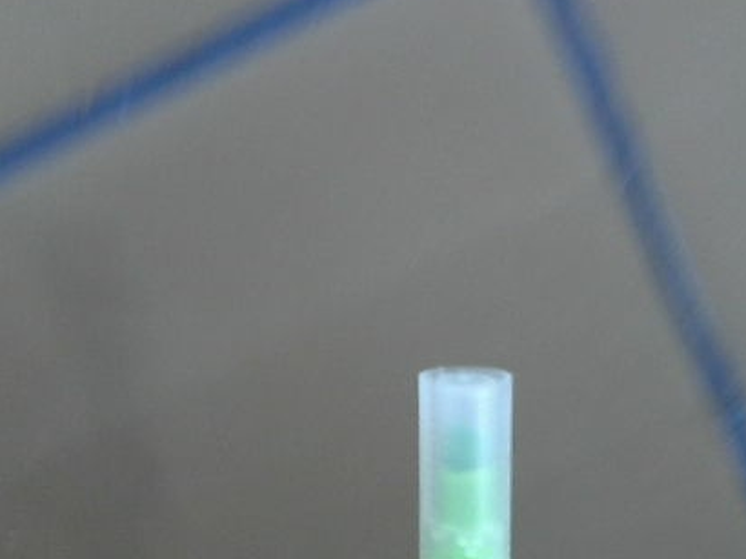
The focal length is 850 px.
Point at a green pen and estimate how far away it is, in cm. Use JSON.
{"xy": [464, 401], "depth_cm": 13.8}
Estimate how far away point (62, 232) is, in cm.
24.0
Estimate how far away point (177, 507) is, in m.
0.248
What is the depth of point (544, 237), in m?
0.247
